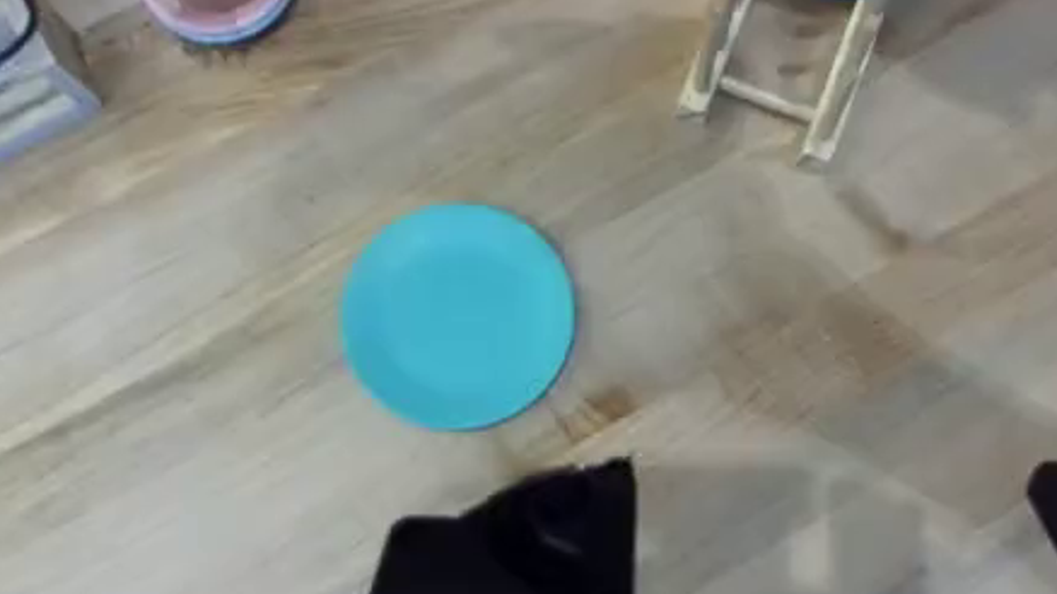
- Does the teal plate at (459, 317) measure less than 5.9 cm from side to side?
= no
